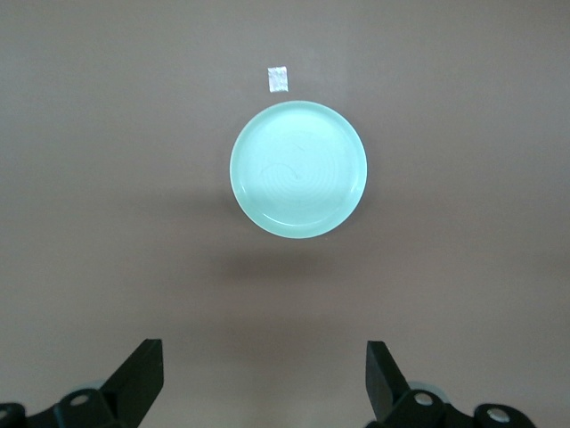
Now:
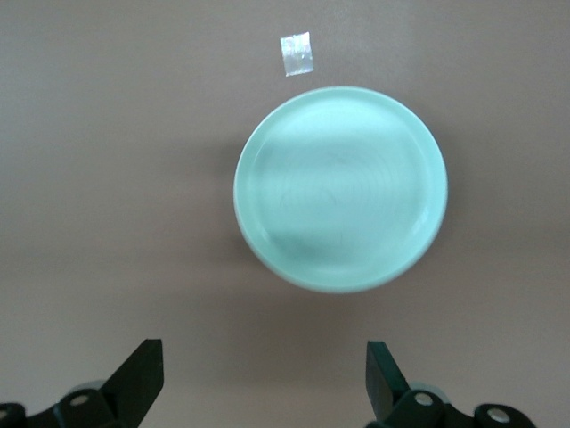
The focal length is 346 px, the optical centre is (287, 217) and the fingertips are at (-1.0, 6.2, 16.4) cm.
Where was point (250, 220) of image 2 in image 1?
[238, 185]
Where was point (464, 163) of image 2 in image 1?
[378, 156]
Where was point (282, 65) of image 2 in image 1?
[268, 85]
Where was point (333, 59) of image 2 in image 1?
[300, 84]
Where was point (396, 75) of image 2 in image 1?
[338, 98]
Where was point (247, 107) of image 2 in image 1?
[243, 109]
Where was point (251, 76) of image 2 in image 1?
[248, 89]
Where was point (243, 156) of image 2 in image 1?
[238, 140]
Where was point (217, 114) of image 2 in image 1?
[223, 112]
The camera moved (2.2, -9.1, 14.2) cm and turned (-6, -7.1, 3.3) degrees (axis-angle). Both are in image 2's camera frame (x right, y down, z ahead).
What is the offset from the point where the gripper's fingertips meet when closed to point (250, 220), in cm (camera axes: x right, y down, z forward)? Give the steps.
Same point in image 1: (238, 185)
Lens distortion: small
Without the rotation = (238, 185) rotated by (6, 7.1, -3.3) degrees = (278, 150)
Parallax in y = 150 - 220 = -70 px
Pixels from centre = 150 - 217 = -67 px
Depth = (focal length · move down - pixels from centre · move ahead) / parallax = (346 · (-9.1) - (-67) · 14.2) / (-70) = (-3148.6 - (-951.4)) / (-70) = -2197.2 / (-70) = 31.4 cm
Right of the camera = (x - centre x) · depth / focal length = (250 - 287) · 31.4 / 346 = -3.4 cm
Down from the camera = (y - centre y) · depth / focal length = (220 - 217) · 31.4 / 346 = 0.3 cm
Offset = (right, down, depth) - fingertips = (-3.4, 0.3, 31.4) - (-1.0, 6.2, 16.4) = (-2.4, -5.9, 15.0) cm
Would closing now pinch that exact spot? no
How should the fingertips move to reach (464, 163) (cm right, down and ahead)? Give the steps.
Same point in image 1: (378, 156)
Lens distortion: small
Without the rotation = (378, 156) rotated by (6, 7.1, -3.3) degrees = (424, 108)
Parallax in y = 108 - 163 = -55 px
Pixels from centre = 108 - 217 = -109 px
Depth = (focal length · move down - pixels from centre · move ahead) / parallax = (346 · (-9.1) - (-109) · 14.2) / (-55) = (-3148.6 - (-1547.8)) / (-55) = -1600.8 / (-55) = 29.1 cm
Right of the camera = (x - centre x) · depth / focal length = (464 - 287) · 29.1 / 346 = 14.9 cm
Down from the camera = (y - centre y) · depth / focal length = (163 - 217) · 29.1 / 346 = -4.5 cm
Offset = (right, down, depth) - fingertips = (14.9, -4.5, 29.1) - (-1.0, 6.2, 16.4) = (15.9, -10.7, 12.7) cm
Would closing now pinch that exact spot? no
